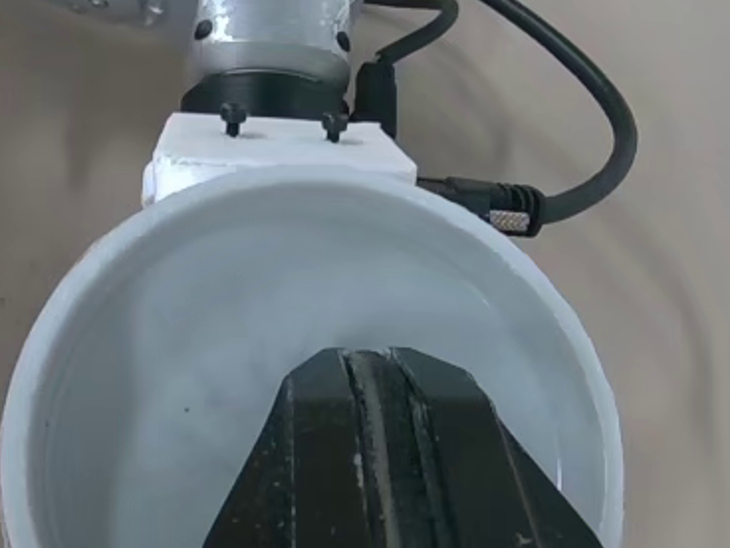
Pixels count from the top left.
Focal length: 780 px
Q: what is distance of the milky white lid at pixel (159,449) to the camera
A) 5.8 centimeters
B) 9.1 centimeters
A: B)
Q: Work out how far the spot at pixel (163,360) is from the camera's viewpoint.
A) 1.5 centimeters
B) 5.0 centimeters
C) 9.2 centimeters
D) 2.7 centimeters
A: C)
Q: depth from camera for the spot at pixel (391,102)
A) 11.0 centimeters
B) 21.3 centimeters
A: B)
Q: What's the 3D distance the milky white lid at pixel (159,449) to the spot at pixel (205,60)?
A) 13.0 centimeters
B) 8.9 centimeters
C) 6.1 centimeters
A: A)
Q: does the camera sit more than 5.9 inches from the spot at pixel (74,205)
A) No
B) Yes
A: B)
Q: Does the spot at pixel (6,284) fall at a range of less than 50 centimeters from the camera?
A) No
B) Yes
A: B)
